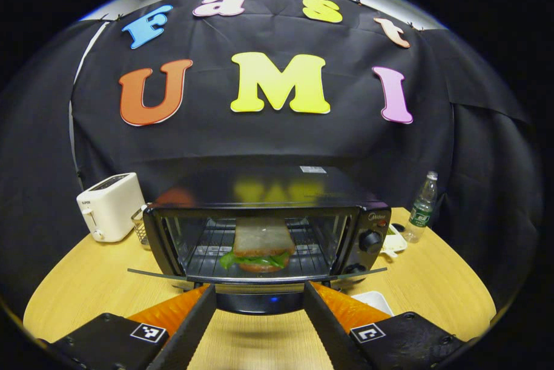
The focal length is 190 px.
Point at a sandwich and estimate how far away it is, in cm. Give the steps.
Position in the image: (263, 245)
Edge pixels: (234, 245), (294, 245)
Apparent span = 294 − 234 = 60 px
Real span ≈ 9.3 cm
Depth = focal length × real span ÷ apparent span = 190 × 9.3 ÷ 60 = 29.5 cm
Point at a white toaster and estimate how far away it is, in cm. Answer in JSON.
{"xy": [110, 202], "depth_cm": 35.7}
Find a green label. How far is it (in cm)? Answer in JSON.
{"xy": [419, 215], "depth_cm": 35.2}
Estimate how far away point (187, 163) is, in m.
0.59
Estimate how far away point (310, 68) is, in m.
0.48
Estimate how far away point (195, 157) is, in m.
0.59
